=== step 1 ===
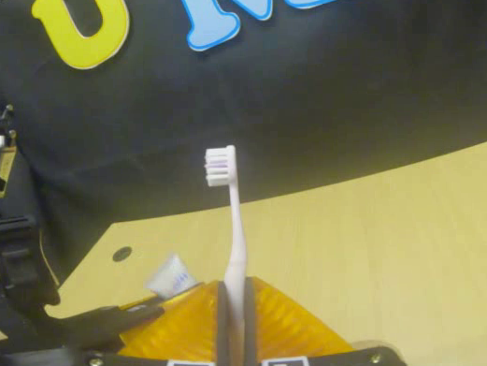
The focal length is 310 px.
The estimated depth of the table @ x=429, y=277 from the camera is 29.8 cm.
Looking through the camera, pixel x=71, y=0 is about 50.3 cm away.
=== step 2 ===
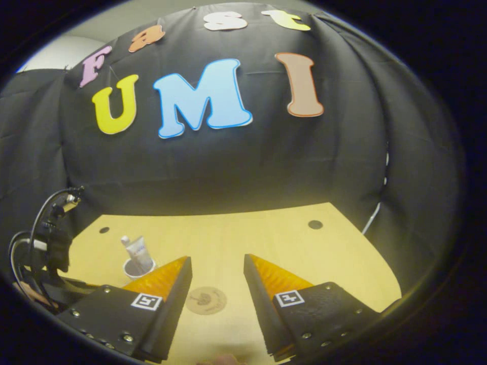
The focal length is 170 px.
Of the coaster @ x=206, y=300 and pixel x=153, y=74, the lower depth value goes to the coaster @ x=206, y=300.
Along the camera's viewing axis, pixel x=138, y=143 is 55.7 cm out.
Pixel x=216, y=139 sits 54.2 cm from the camera.
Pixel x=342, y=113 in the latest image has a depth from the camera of 49.7 cm.
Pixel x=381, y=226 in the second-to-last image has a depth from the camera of 41.3 cm.
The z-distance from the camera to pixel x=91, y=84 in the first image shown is 61.7 cm.
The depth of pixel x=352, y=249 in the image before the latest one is 40.0 cm.
